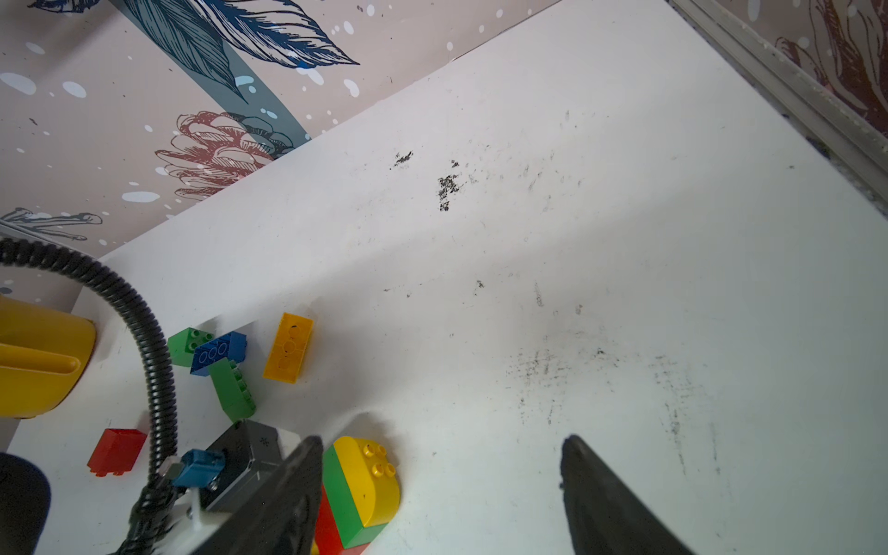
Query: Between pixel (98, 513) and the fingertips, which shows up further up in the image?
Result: the fingertips
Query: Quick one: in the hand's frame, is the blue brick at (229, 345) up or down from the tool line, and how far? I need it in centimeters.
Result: down by 14.8
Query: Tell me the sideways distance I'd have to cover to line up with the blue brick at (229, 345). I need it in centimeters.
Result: left by 25.5
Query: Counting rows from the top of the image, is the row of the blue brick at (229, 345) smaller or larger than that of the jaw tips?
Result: smaller
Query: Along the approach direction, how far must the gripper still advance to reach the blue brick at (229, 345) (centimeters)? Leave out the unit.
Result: 23.1
